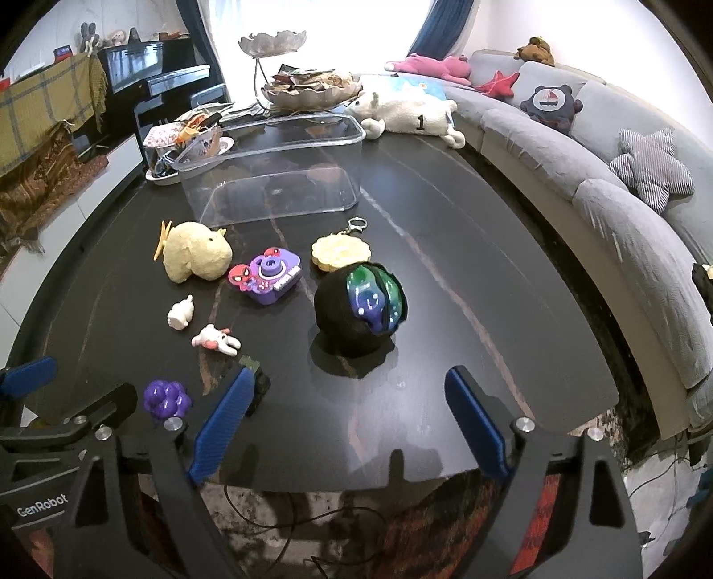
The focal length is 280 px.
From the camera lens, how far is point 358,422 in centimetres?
17.3

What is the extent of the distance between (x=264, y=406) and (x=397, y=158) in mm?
460

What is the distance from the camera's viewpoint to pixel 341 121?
0.361 m

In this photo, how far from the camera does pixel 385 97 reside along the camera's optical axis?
522mm

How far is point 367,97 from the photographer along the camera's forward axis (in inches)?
20.97

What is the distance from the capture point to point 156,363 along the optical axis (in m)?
0.196

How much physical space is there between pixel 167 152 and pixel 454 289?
54.4cm

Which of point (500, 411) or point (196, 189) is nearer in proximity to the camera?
point (500, 411)

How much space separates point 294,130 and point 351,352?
348mm

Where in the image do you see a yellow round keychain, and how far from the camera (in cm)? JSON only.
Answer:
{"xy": [341, 253], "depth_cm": 26.0}

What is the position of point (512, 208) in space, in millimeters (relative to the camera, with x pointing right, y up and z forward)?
(797, 400, 1122)

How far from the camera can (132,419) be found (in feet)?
0.518

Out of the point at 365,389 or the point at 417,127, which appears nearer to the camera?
the point at 365,389

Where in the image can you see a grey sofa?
[602,187]

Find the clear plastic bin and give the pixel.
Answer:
(276, 178)

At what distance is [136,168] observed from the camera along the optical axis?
4.044 feet

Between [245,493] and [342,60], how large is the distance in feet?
10.213

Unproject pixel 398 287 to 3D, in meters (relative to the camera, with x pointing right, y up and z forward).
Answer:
(0.035, 0.002, 0.192)

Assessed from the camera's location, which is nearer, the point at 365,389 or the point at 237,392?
the point at 237,392

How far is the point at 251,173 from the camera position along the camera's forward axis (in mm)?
275
